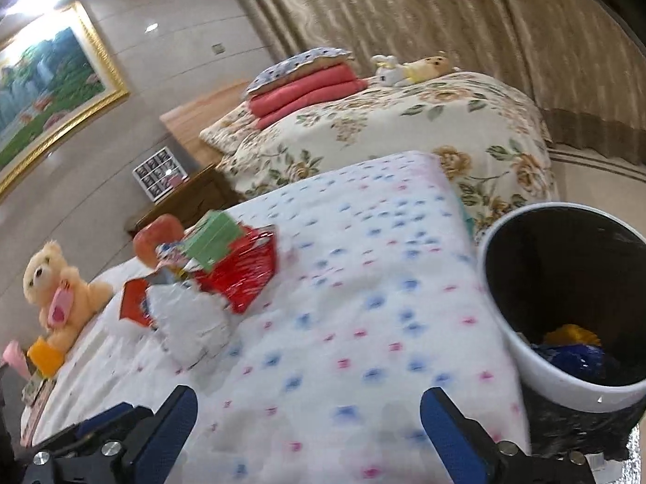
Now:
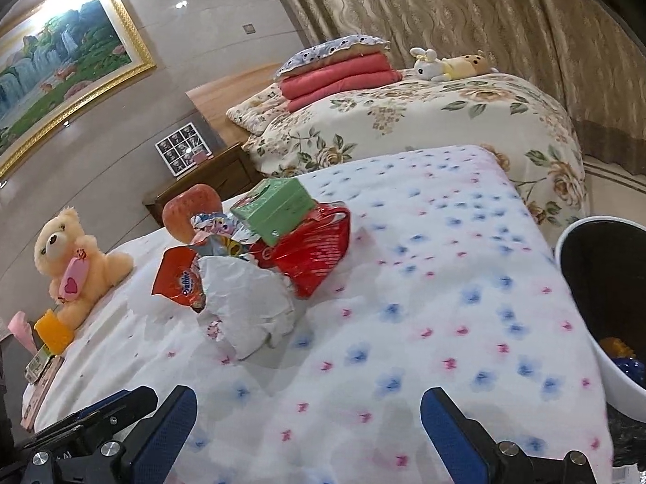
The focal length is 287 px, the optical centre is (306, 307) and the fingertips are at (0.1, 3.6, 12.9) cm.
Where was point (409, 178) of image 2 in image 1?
[345, 193]
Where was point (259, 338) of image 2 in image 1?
[197, 350]
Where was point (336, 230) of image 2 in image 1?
[264, 252]
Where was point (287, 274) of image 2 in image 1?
[224, 294]
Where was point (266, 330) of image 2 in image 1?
[201, 344]
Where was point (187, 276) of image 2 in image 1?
[146, 302]
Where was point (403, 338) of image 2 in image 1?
[309, 343]
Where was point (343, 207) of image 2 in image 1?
[270, 231]
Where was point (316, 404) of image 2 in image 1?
[237, 401]
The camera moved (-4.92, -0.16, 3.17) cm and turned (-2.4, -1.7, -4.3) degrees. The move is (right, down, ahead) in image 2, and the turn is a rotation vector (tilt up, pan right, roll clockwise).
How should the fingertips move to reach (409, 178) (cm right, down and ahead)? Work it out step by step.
Same point in image 1: (345, 193)
Lens distortion: too large to triangulate
Estimated depth: about 28.4 cm
Right of the camera: about 11.6 cm
Down from the camera: about -14.5 cm
Offset = (right, down, depth) - fingertips = (11.6, -14.5, 28.4) - (0.1, 3.6, 12.9) = (11.5, -18.1, 15.5) cm
Between the fingers? no
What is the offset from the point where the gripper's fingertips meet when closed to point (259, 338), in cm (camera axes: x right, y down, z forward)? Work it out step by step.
Same point in image 1: (197, 350)
Lens distortion: too large to triangulate
Estimated depth: about 17.5 cm
Right of the camera = (x - centre x) * depth / focal length = (259 - 306) * 17.5 / 287 = -2.9 cm
Down from the camera = (y - centre y) * depth / focal length = (338 - 307) * 17.5 / 287 = 1.9 cm
Offset = (right, down, depth) - fingertips = (-2.9, 1.9, 17.5) - (0.1, 3.6, 12.9) = (-3.0, -1.7, 4.6) cm
Between the fingers? no
